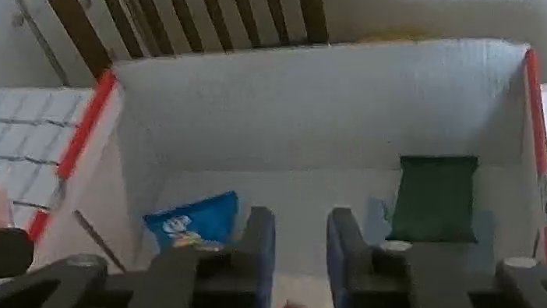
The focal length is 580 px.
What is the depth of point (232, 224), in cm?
38.8
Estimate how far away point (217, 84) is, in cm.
38.7
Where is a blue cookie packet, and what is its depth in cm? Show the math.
Location: (206, 221)
Edges: (155, 237), (235, 215)
Span in pixels = sqrt((235 - 155)^2 + (237 - 215)^2) = 83 px
Real span ≈ 5.6 cm
Depth = focal length * real span / span in pixels = 580 * 5.6 / 83 = 39.1 cm
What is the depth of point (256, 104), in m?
0.393
